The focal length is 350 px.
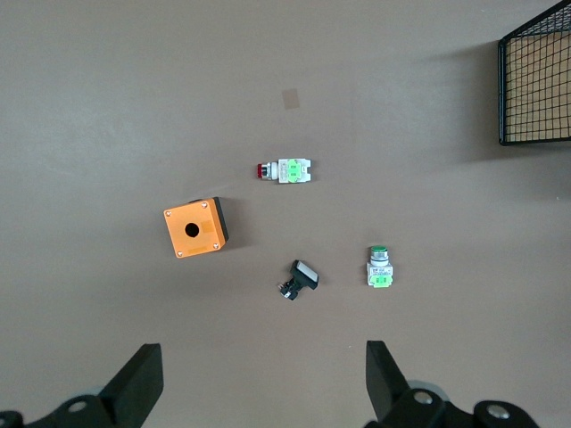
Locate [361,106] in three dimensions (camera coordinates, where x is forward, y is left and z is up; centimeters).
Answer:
(53.7, -11.4, 17.3)

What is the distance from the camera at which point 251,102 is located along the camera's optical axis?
21.36 inches

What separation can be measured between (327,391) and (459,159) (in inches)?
18.23

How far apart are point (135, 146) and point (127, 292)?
0.831ft

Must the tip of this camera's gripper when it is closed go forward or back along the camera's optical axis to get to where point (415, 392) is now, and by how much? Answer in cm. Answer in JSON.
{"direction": "back", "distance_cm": 5.7}

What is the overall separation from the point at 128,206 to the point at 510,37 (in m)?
0.643

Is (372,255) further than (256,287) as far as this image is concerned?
No

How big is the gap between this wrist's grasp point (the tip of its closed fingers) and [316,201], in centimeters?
41.5

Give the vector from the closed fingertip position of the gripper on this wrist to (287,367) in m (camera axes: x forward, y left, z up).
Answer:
(0.456, -0.009, -0.208)

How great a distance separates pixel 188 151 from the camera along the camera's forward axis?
22.02 inches

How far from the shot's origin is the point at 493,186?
55.0 centimetres

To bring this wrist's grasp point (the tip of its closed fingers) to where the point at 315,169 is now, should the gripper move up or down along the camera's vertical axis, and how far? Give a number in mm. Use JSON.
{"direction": "up", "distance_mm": 139}

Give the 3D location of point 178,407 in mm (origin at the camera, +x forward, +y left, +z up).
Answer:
(643, 205, -356)

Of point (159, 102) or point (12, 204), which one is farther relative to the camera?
point (12, 204)

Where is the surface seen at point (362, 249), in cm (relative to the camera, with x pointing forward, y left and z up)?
(57.7, -12.4, -5.2)

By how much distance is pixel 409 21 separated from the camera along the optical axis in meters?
0.513

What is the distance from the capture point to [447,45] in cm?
51.7

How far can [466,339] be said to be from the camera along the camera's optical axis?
0.597 metres

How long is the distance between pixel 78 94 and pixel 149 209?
21.5 centimetres

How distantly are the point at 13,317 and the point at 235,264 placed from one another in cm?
42.2

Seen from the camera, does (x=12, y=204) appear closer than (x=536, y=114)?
No

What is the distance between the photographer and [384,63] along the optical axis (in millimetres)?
525

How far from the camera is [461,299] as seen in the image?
58.5 centimetres

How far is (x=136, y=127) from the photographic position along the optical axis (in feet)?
1.823

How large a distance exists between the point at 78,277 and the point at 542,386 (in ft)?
2.764
